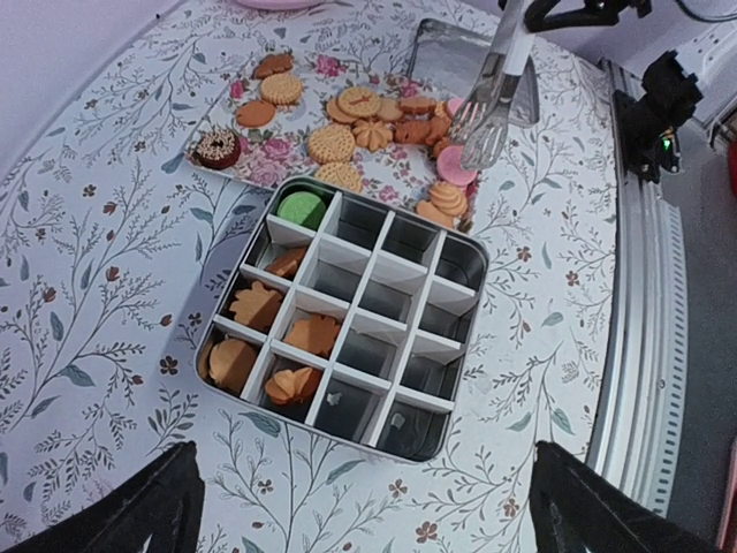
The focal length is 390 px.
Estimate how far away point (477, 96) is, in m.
0.300
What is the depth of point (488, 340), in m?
0.337
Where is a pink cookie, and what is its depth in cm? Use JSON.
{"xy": [451, 172], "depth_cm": 38.5}
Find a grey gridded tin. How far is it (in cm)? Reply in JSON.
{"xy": [397, 277], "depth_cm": 31.5}
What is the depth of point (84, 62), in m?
0.395
